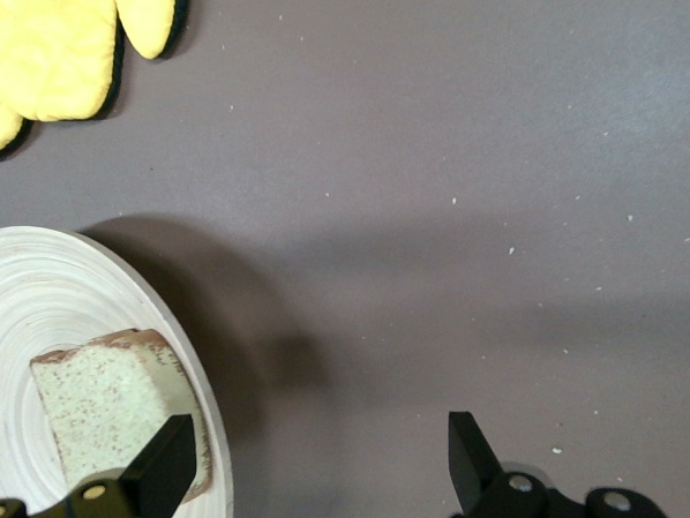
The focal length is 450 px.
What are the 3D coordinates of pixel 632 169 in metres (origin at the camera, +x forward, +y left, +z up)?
(0.220, -0.144, 0.045)

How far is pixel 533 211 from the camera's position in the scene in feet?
0.778

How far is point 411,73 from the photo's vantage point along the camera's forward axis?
24.6 centimetres

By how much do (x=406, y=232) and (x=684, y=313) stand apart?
0.486 ft

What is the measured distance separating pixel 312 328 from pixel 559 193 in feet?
0.543

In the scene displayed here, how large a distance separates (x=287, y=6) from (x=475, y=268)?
0.619 ft

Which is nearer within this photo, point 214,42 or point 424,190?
point 424,190

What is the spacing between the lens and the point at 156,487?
12.1 centimetres

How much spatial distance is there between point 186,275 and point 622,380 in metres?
0.277

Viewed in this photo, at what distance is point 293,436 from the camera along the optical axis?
0.307 meters

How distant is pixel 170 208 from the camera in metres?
0.310

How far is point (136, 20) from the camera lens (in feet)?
0.907

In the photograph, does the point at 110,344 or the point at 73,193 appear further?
the point at 73,193

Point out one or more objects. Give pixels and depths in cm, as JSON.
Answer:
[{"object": "bread", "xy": [100, 403], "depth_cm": 25.8}]

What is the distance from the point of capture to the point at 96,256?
0.281 m

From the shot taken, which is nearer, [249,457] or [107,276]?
[107,276]

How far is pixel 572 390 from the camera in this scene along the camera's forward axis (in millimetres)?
245

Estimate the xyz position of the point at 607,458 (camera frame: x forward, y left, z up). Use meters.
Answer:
(0.245, -0.147, -0.112)
